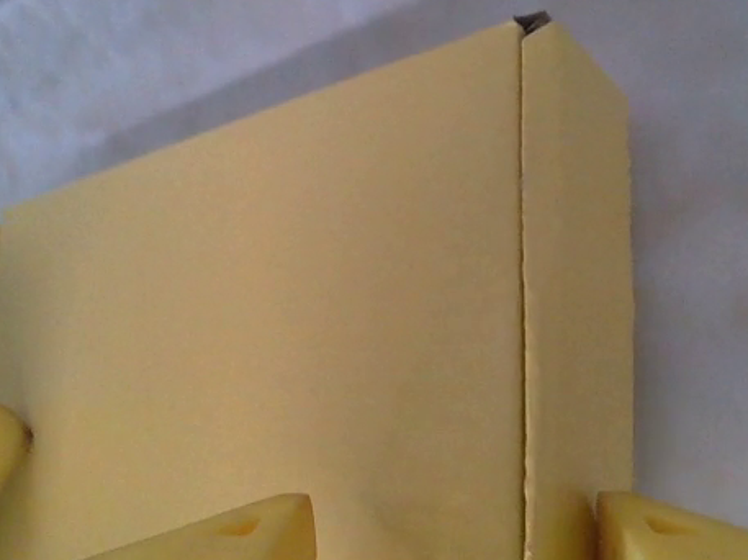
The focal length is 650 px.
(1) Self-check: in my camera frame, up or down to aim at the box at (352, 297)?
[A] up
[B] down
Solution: A
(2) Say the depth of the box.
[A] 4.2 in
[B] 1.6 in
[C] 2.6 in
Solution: A
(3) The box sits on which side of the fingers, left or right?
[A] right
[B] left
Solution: B
